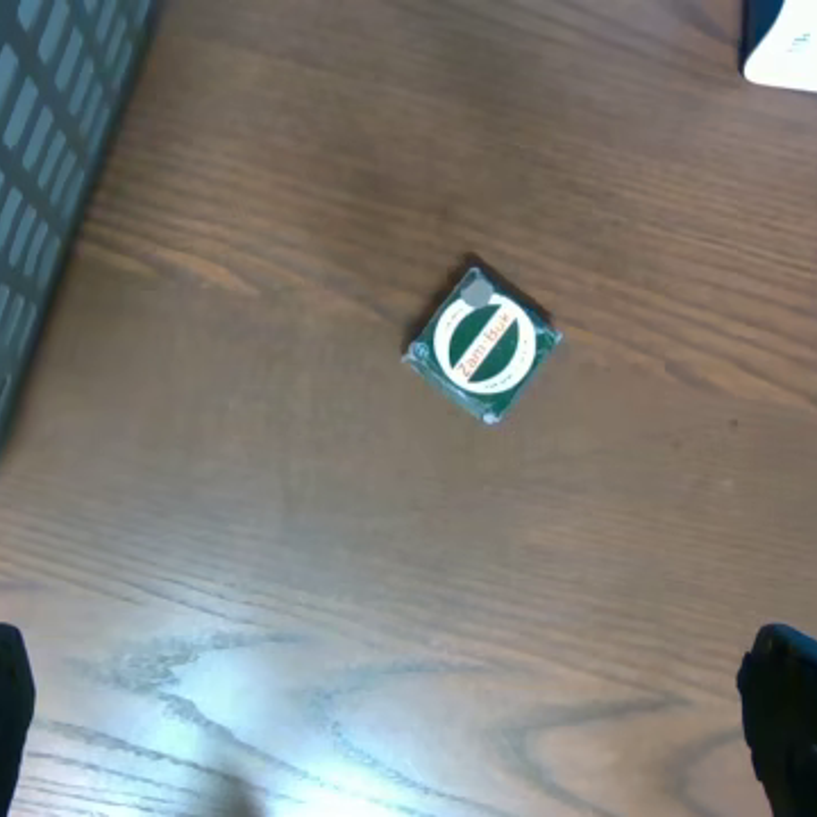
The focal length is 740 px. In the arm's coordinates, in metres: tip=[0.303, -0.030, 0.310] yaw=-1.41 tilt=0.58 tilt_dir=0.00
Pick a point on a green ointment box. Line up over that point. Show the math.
Green ointment box: pixel (489, 339)
Where the gripper would land: (317, 532)
Offset right in the image ≈ 0.090 m
Offset up in the image ≈ 0.107 m
Image right, in the arm's axes = (cos(yaw), sin(yaw)) = (cos(-1.41), sin(-1.41)) = (0.160, -0.987)
Image up, in the arm's axes = (-sin(yaw), cos(yaw)) = (0.987, 0.160)
Move = offset right × image right + offset up × image up = 0.090 × (0.160, -0.987) + 0.107 × (0.987, 0.160) = (0.120, -0.072) m
Target = tip + move = (0.303, -0.030) + (0.120, -0.072) = (0.423, -0.102) m
Length of the move = √(0.120² + (-0.072)²) = 0.140 m
Lined up before moving (within 0.02 m)? 0.140 ≥ 0.02, so no
